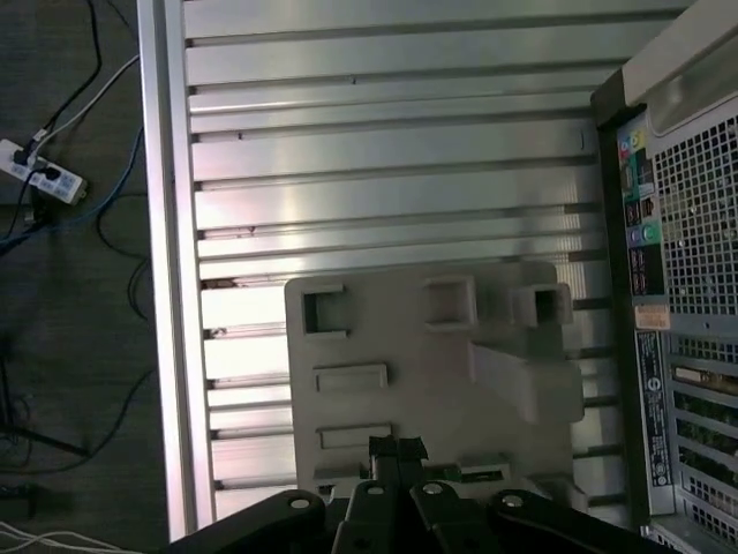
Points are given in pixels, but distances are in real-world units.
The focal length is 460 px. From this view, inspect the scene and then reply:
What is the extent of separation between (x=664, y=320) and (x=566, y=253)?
0.286ft

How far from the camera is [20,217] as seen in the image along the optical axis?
3.708 ft

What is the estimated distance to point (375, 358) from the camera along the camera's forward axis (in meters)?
0.357

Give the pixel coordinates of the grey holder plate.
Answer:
(404, 380)

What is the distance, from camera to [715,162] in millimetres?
265

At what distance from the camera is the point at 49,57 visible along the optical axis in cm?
120.7

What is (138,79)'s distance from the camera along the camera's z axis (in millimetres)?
1213

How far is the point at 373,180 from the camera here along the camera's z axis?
37.0 cm

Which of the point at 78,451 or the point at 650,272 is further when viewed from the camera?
the point at 78,451

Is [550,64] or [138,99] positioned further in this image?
[138,99]

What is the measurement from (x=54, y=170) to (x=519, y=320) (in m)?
1.255

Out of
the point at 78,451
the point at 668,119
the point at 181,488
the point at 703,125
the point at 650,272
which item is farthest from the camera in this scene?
the point at 78,451

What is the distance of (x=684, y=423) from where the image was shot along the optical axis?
33.2 cm

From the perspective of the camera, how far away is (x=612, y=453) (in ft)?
1.202

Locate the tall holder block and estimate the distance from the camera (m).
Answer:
[525, 375], 0.226 m

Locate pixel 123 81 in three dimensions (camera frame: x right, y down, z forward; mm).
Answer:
(-651, -542, 1210)

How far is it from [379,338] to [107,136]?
1176 millimetres

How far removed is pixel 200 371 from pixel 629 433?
1.113ft

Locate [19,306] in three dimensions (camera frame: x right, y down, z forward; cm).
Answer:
(-90.1, 5.9, 116.9)

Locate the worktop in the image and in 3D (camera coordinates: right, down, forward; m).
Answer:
(379,127), at (0.011, -0.128, 0.375)
